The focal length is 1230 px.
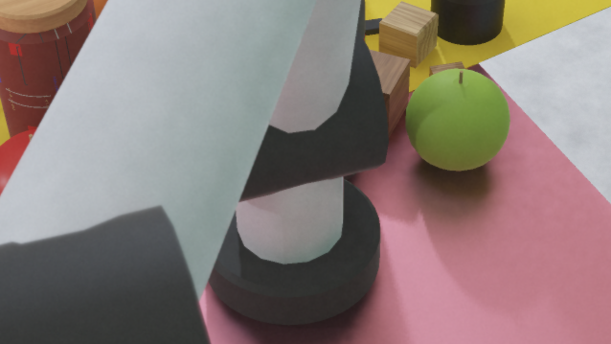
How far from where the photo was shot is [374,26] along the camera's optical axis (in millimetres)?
1016

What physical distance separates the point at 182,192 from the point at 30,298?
0.220ft

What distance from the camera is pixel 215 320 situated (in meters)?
0.803

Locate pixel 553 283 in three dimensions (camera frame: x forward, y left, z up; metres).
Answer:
(0.821, -0.164, -0.074)

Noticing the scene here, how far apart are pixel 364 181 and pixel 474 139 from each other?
3.49 inches

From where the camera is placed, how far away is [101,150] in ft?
1.203

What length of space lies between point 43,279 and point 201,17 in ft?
0.391

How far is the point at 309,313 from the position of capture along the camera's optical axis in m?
0.788

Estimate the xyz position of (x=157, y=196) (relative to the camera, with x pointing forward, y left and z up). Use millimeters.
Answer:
(363, 44, -7)

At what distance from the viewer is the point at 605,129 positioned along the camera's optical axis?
1838mm

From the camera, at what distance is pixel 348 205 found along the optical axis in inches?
32.59

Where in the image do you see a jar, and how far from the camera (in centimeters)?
(33, 34), 82.4 centimeters

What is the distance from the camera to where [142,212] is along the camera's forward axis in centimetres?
35.3

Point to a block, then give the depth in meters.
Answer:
(409, 33), 0.965 meters

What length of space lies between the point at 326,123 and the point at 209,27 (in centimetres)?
30.7

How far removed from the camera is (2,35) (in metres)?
0.827
